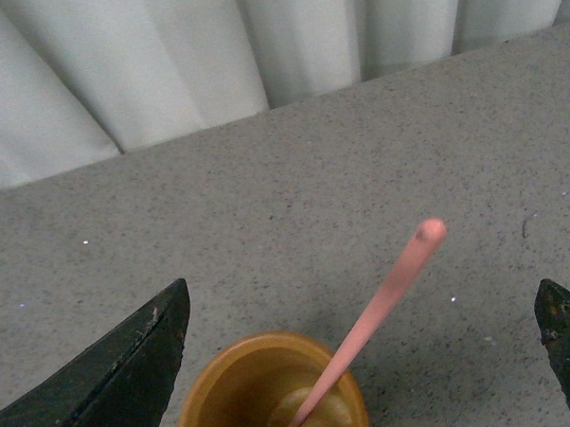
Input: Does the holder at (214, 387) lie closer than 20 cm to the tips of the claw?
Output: yes
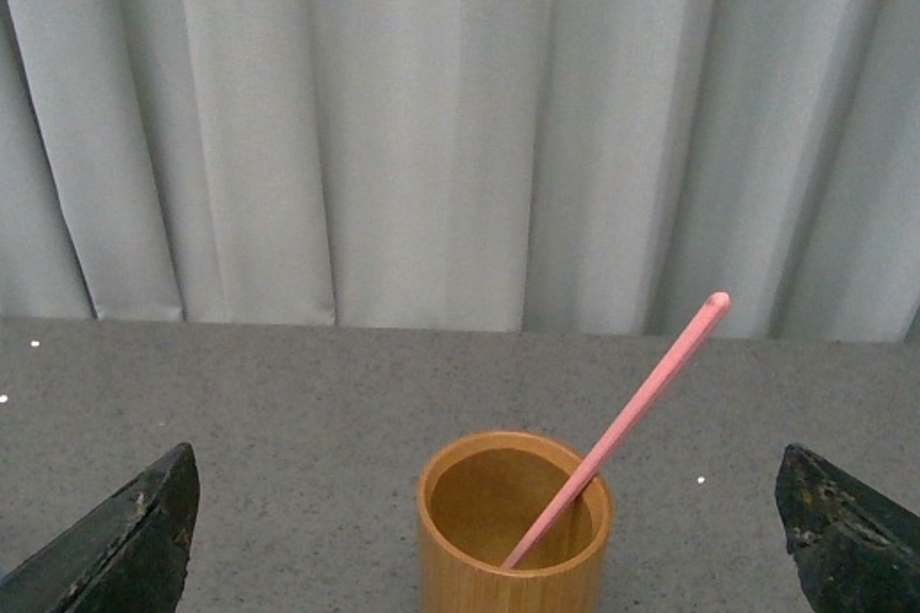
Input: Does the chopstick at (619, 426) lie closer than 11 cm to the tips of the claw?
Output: no
